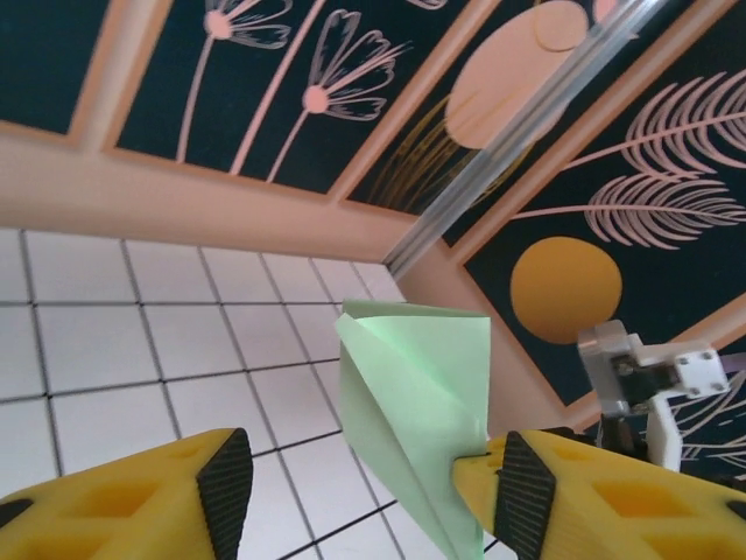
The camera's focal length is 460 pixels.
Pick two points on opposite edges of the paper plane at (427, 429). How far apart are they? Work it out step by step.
Physical span ≈ 9.3 cm
Edges: (343, 427), (486, 432)
Span in pixels = √((486 − 343)² + (432 − 427)²) = 143 px
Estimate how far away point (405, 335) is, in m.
0.252
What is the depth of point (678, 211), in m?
0.656
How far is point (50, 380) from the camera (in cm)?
40.5
